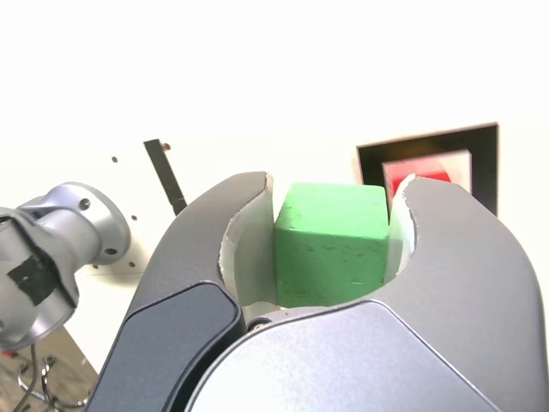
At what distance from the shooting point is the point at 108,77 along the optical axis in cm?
29.2

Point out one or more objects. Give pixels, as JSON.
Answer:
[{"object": "red cube", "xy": [437, 175]}]

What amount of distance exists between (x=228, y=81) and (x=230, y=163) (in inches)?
2.77

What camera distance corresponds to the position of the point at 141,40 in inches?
10.58

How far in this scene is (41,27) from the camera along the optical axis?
286 millimetres

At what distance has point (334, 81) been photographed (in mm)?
246

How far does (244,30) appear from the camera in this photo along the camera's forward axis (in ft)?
0.81

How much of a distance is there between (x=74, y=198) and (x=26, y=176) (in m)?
0.08

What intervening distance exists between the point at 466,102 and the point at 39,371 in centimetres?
290.7

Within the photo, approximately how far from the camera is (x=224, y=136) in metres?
0.29

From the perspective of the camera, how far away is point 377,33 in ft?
0.74

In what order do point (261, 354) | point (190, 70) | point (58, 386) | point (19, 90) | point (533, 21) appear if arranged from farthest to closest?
point (58, 386)
point (19, 90)
point (190, 70)
point (533, 21)
point (261, 354)

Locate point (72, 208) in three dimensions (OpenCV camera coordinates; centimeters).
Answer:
(-20.9, 0.2, 34.9)

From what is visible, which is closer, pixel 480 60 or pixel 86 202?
pixel 480 60

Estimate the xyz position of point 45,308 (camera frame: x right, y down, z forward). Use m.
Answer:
(-0.207, 0.094, 0.304)

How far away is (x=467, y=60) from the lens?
0.718ft

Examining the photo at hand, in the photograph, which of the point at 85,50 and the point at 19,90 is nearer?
the point at 85,50

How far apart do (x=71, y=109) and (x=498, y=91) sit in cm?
35.7
